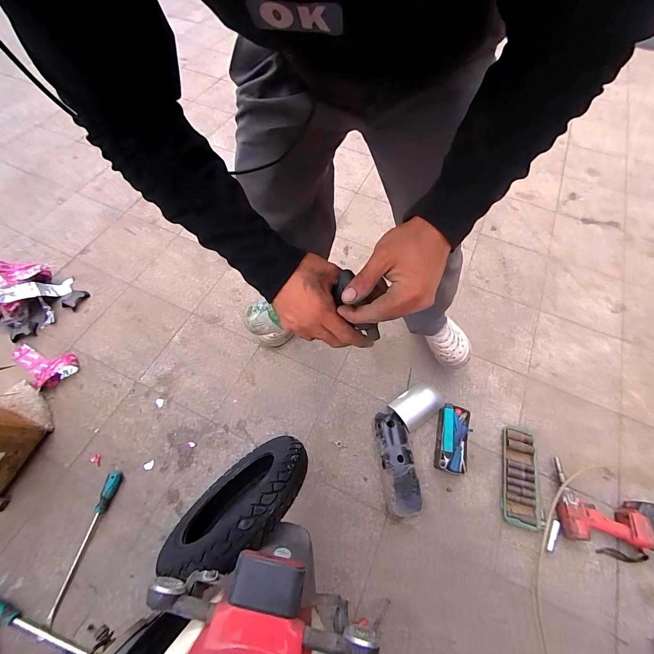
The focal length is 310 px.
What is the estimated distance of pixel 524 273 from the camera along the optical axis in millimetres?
1303

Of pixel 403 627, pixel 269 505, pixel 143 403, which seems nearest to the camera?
pixel 269 505

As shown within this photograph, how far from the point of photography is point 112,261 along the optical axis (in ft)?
4.213

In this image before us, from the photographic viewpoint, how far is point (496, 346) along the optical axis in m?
1.118

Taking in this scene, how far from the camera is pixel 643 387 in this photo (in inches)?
41.40

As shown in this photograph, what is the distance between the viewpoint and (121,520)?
835 mm

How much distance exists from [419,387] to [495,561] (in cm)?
49.6

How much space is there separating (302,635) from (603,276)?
159.9 centimetres

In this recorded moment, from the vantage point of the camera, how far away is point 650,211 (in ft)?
4.767

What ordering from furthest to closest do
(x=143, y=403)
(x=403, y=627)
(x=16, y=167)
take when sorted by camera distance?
(x=16, y=167) → (x=143, y=403) → (x=403, y=627)

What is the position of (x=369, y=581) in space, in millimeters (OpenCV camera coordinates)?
(111, 661, 798)

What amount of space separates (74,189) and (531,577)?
2.309m

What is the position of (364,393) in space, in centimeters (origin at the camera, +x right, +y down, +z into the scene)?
(12.5, 22.3, 102.5)

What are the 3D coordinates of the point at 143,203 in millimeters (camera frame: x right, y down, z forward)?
(-864, -585, 1446)

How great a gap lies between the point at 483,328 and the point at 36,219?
1.996m

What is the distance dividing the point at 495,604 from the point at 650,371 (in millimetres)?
952

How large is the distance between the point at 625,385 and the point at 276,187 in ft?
4.299

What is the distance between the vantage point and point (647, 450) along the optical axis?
3.145 ft

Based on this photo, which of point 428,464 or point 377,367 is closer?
point 428,464

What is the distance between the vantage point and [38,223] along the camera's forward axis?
1.381 metres

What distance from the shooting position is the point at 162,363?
41.87 inches

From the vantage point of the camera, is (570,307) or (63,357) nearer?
(63,357)

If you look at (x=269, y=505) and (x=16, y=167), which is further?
(x=16, y=167)
